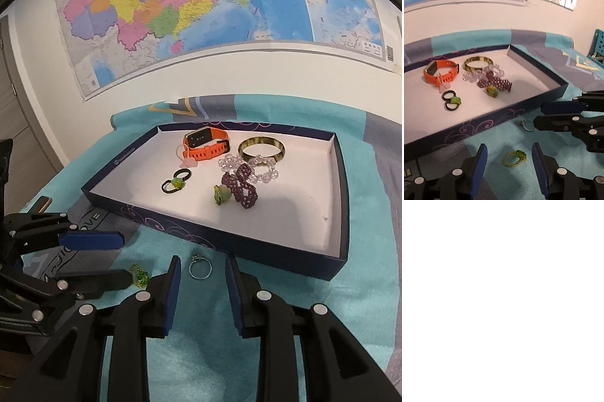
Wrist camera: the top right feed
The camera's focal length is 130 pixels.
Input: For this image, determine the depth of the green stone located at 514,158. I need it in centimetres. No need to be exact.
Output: Somewhere near 14 centimetres.
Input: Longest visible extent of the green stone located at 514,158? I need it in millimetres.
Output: Roughly 28 millimetres at its longest.
